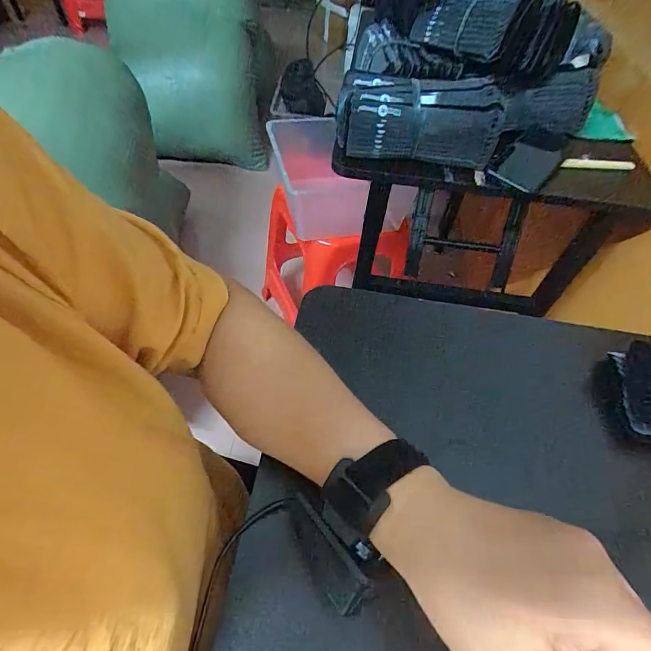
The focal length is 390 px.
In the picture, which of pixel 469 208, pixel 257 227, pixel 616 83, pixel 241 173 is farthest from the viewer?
pixel 241 173

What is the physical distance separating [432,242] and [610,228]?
267 millimetres

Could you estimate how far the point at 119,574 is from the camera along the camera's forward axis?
0.589 feet

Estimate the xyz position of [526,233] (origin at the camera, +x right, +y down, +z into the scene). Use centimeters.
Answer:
(32.4, -14.9, 63.6)

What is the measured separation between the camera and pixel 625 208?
22.45 inches

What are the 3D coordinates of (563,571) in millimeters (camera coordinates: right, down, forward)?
(102, 105, 168)

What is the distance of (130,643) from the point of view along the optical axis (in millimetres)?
182

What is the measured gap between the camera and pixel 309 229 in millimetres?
1277

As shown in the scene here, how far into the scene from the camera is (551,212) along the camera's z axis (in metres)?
0.592

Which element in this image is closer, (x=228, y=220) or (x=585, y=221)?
(x=585, y=221)

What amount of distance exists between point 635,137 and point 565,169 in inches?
8.75

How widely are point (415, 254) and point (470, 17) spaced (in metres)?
0.358

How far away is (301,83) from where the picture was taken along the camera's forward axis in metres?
1.195

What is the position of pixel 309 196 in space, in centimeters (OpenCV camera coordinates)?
(-4.7, -38.1, 116.1)

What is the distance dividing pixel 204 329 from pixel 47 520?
0.485 feet

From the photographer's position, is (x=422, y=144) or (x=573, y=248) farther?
(x=573, y=248)

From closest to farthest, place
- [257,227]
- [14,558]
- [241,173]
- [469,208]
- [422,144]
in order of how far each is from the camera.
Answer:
[14,558] < [422,144] < [469,208] < [257,227] < [241,173]

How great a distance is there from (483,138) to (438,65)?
16.8cm

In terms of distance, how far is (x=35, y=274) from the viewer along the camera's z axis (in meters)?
0.177

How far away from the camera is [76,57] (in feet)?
3.055

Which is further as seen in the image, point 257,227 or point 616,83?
point 257,227

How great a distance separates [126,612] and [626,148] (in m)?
0.854

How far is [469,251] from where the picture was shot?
2.332 ft
